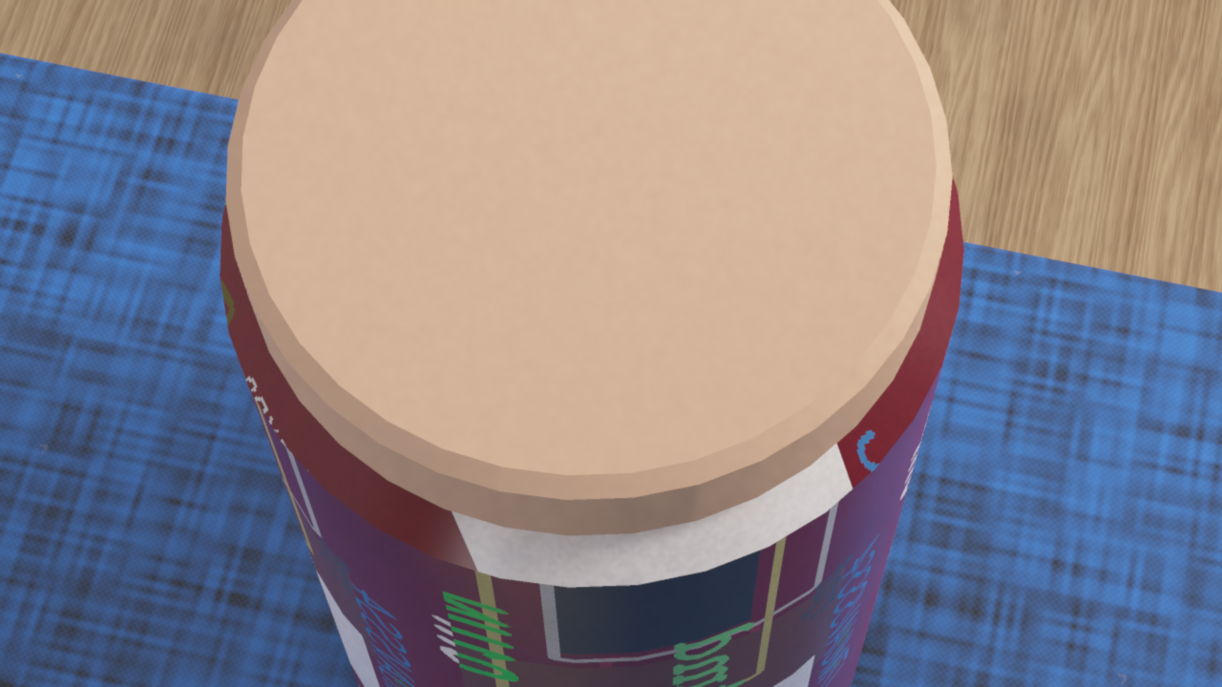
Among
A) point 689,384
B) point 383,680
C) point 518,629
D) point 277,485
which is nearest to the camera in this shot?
point 689,384

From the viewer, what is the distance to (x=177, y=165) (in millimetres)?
441

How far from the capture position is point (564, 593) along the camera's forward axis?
269mm

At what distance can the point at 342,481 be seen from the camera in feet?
0.89

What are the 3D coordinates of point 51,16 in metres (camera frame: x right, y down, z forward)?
(-0.327, -0.191, 1.399)

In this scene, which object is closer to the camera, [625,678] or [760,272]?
[760,272]

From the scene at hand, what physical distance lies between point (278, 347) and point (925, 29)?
116.5 cm

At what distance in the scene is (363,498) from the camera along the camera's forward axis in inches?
10.63

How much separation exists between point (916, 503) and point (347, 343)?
0.18 m

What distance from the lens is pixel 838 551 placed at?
291mm

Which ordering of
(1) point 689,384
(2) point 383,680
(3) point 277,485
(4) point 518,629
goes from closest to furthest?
1. (1) point 689,384
2. (4) point 518,629
3. (2) point 383,680
4. (3) point 277,485

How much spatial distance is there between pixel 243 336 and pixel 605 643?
0.06 metres

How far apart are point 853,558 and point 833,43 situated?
0.222ft

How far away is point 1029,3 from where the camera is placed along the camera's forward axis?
1.40m

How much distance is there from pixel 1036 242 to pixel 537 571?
43.11 inches

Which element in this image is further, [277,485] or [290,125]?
[277,485]

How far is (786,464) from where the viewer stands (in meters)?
0.26

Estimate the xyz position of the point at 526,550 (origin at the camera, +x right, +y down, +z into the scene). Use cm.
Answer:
(-0.9, 2.3, 26.6)

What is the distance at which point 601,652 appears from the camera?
0.949 ft

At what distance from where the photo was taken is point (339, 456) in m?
0.27

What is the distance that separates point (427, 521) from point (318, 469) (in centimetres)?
1.5

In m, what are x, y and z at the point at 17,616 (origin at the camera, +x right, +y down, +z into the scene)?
(-0.100, 0.046, 0.405)

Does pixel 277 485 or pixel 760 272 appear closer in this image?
pixel 760 272
